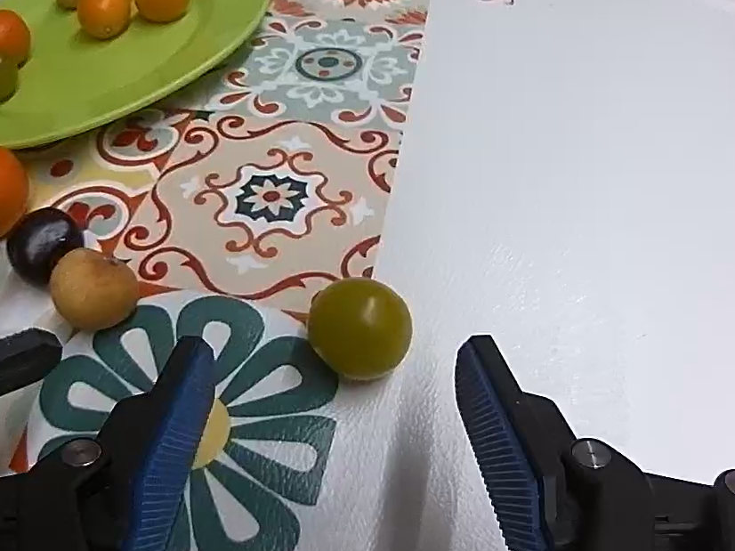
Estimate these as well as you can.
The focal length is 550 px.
To shift the view from the dark fruit at <43, 234> toward the green fruit at <359, 323>, should the camera pan left or right?
right
After rotating the photo 90 degrees counterclockwise, is the dark fruit at <43, 234> higher or lower than the green fruit at <359, 323>?
lower
To drag a selection box from the center of the dark fruit at <43, 234> to the center of the green fruit at <359, 323> in top-origin pixel coordinates, would the y displacement be negative or positive?
positive
